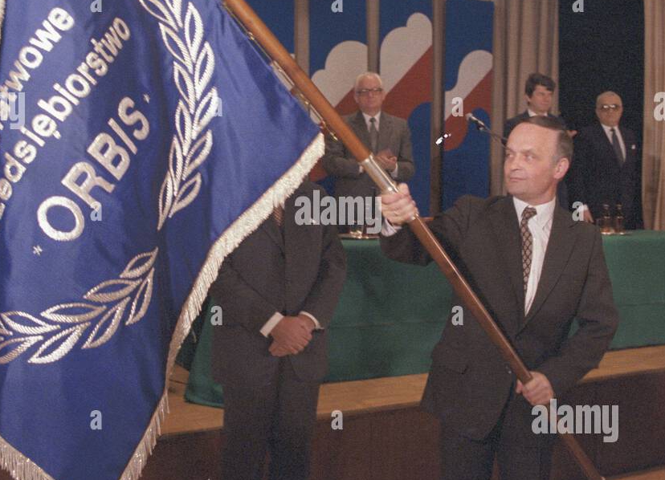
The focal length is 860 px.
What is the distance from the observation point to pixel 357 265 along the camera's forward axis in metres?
3.71

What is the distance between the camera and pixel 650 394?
4013 mm

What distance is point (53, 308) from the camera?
5.39 ft

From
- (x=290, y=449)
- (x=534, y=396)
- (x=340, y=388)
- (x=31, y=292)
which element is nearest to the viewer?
(x=31, y=292)

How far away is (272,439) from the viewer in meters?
2.56

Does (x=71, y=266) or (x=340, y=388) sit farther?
(x=340, y=388)

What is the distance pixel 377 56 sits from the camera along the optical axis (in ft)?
22.6

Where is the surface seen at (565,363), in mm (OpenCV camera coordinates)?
(594, 315, 2200)

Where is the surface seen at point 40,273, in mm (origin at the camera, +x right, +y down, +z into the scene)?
(-550, 63, 1631)

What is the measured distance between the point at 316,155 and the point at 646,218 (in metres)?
6.33

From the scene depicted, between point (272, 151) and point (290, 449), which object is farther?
point (290, 449)

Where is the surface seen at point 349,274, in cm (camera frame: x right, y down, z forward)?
(7, 15, 369)

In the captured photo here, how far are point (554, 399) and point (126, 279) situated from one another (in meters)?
1.12

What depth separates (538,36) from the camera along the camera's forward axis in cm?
789

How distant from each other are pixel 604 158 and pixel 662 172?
2.71m

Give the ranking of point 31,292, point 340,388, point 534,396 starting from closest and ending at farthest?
point 31,292
point 534,396
point 340,388

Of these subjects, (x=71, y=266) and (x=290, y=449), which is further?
(x=290, y=449)

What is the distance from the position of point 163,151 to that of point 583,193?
3.86 meters

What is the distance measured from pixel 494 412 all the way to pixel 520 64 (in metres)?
6.04

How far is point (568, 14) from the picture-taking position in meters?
7.88

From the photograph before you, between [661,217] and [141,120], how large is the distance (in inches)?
264

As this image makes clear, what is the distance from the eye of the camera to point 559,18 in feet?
26.1

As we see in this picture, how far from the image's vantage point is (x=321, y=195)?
2.67m
